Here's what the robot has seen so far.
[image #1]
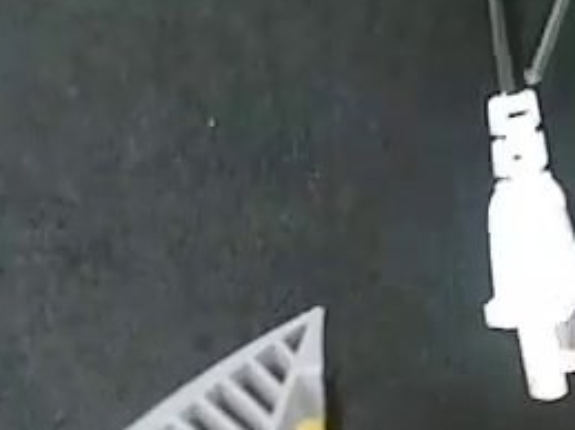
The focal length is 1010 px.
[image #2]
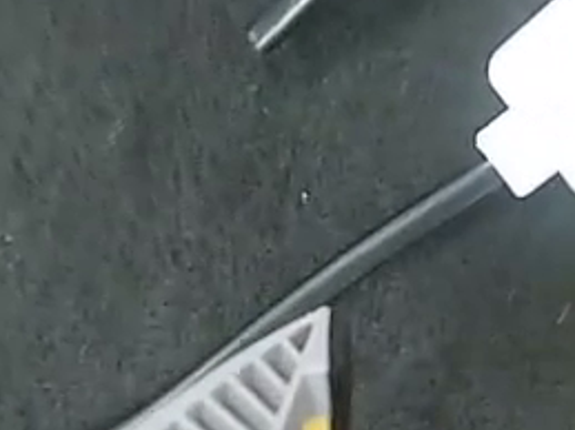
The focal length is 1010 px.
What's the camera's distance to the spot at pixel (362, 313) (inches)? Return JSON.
{"result_in": 6.4}
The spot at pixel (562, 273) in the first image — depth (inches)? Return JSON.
{"result_in": 6.6}
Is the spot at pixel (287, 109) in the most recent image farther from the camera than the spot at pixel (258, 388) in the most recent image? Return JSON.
{"result": true}
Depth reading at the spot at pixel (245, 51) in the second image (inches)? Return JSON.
{"result_in": 6.1}
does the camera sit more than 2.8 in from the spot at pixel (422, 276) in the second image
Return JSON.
{"result": true}
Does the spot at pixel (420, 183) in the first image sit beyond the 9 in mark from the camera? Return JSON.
{"result": false}
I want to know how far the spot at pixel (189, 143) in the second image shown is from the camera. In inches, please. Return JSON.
{"result_in": 6.2}
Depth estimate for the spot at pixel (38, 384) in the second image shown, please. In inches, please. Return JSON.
{"result_in": 6.6}
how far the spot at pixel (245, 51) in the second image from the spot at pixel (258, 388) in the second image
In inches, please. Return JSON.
{"result_in": 2.4}
